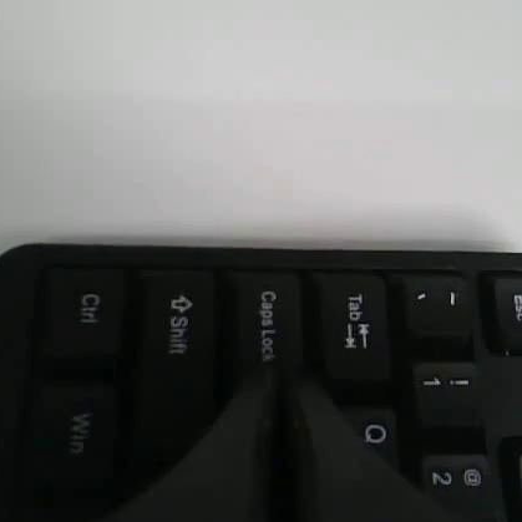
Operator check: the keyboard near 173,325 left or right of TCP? Left.
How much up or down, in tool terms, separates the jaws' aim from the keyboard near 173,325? Up 1.8 cm.
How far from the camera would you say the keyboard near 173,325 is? About 12.9 cm.
